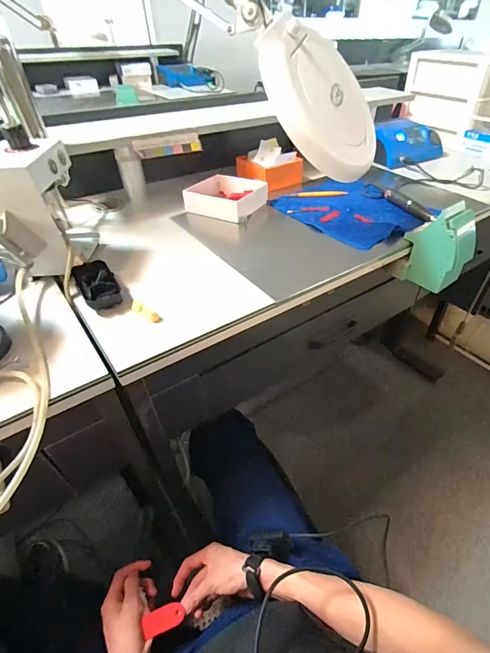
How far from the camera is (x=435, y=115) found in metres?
1.369

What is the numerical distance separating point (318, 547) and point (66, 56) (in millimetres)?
2311

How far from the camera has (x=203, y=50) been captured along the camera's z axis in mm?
2154

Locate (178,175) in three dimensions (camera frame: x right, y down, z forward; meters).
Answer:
(-0.160, -0.368, 0.933)

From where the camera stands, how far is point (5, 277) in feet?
1.925

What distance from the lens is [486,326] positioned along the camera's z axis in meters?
1.449

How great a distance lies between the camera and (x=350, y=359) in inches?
62.81

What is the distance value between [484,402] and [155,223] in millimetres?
1381

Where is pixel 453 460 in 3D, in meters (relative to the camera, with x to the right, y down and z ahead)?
(0.743, 0.480, 1.152)

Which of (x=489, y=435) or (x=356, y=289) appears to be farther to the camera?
(x=489, y=435)

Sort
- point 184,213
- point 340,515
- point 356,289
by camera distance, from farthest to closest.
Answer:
1. point 340,515
2. point 184,213
3. point 356,289

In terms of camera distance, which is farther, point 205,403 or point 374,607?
point 205,403

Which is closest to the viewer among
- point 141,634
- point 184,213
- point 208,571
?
point 141,634

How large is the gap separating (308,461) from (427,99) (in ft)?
4.721

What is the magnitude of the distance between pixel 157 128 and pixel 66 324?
45.7 cm

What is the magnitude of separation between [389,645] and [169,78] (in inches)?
99.79

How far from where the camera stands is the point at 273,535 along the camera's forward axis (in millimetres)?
496

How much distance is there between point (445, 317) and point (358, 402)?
541 mm

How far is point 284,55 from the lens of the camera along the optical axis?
0.482m

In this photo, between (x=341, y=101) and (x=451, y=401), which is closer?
(x=341, y=101)

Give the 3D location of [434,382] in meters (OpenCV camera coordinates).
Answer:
(0.828, 0.246, 1.444)

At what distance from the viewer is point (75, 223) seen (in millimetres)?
765

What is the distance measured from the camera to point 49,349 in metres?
0.481
